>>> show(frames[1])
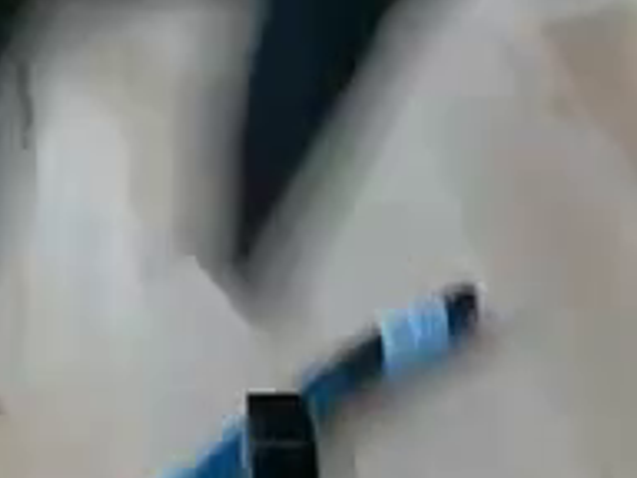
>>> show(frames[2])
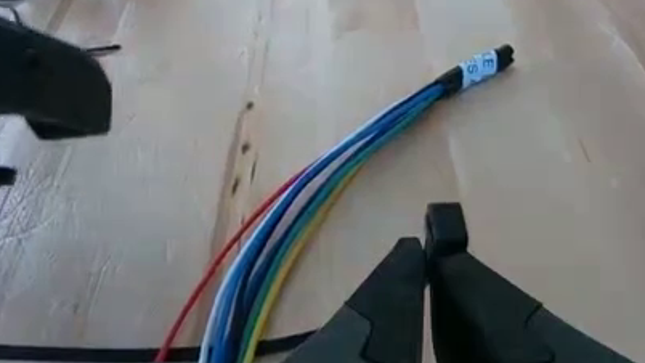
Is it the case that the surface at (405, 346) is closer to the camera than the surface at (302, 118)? Yes
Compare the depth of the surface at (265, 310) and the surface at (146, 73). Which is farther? The surface at (146, 73) sits farther back.
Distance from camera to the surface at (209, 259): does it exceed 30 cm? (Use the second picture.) No
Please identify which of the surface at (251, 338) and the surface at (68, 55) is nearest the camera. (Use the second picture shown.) I'd say the surface at (68, 55).
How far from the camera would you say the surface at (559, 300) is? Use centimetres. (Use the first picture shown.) Estimated at 26 cm.
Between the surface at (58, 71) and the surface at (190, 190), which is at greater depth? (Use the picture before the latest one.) I'd go with the surface at (58, 71).
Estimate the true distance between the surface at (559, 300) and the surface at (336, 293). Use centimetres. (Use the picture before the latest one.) 5 cm or so.
